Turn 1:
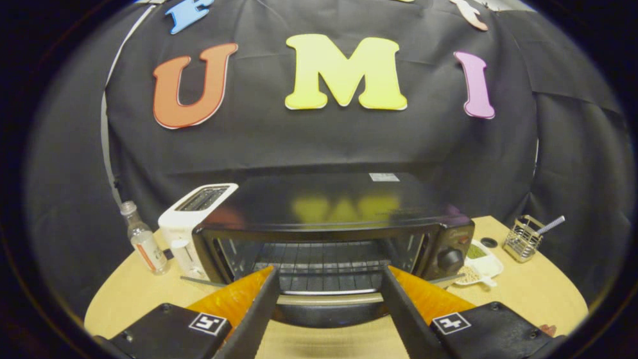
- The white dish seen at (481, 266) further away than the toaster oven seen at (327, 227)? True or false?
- true
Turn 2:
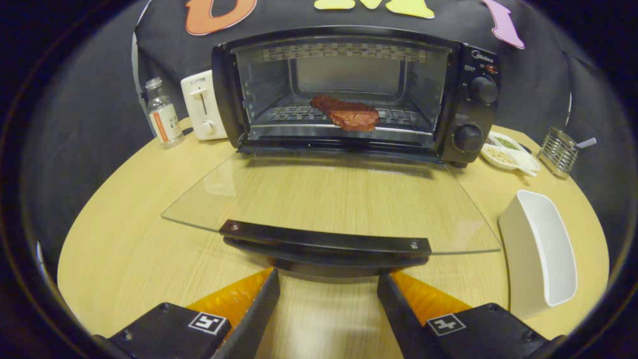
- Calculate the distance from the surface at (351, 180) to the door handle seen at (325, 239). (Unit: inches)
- 5.4 in
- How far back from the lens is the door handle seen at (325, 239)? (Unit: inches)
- 4.3 in
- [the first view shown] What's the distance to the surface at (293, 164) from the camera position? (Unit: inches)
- 22.3 in
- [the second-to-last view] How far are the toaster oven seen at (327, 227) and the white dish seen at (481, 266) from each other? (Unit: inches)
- 14.8 in
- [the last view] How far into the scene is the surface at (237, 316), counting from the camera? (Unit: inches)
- 3.0 in
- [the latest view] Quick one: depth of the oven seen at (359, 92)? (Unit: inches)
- 15.6 in
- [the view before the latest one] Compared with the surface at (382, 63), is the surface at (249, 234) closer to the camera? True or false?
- true
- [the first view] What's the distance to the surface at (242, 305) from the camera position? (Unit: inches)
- 3.4 in
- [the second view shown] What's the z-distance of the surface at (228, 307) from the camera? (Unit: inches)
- 3.2 in
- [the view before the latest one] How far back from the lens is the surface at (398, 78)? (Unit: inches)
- 20.5 in
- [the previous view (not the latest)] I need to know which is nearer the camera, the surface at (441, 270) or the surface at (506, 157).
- the surface at (441, 270)
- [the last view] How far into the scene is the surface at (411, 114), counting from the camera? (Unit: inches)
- 11.6 in
